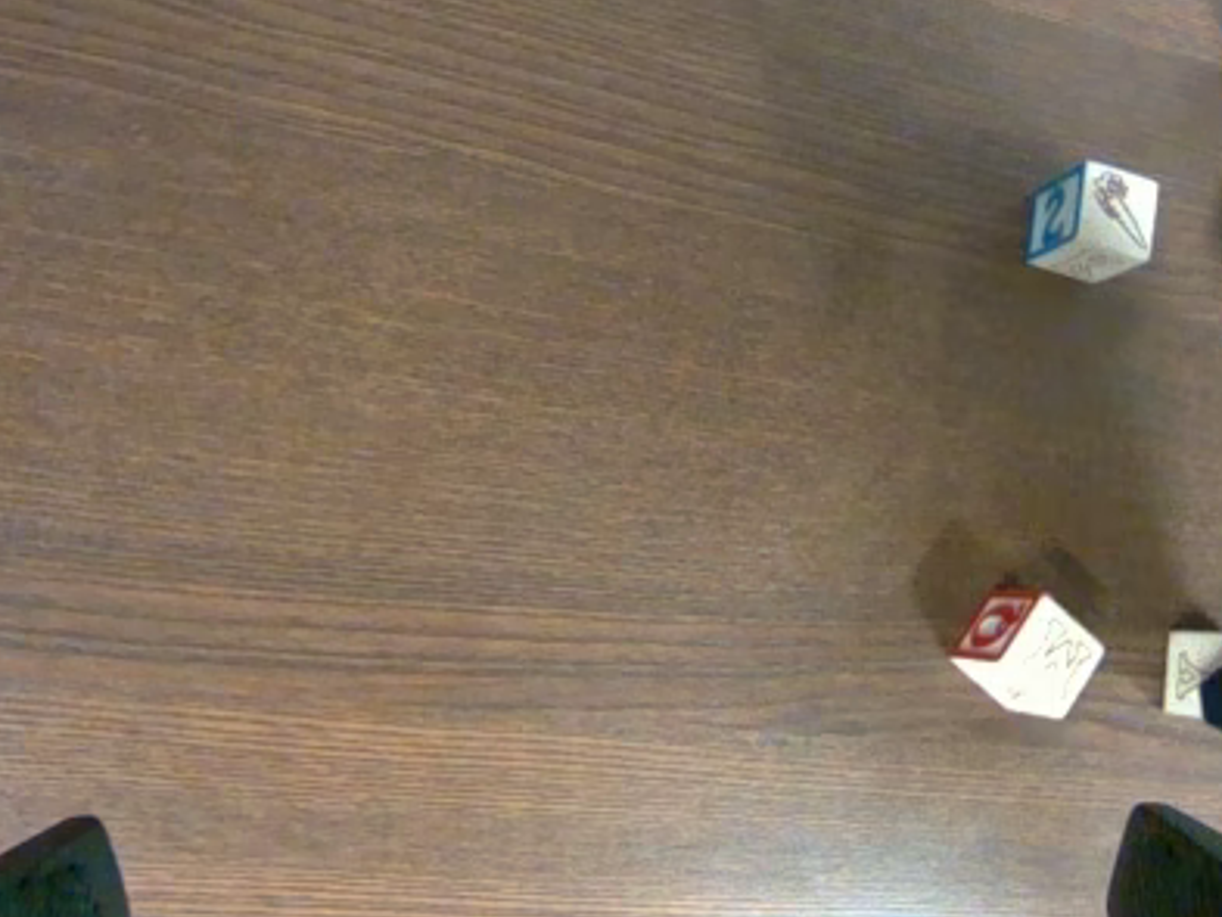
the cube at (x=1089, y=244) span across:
4.0 centimeters
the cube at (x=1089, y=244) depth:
34.8 centimeters
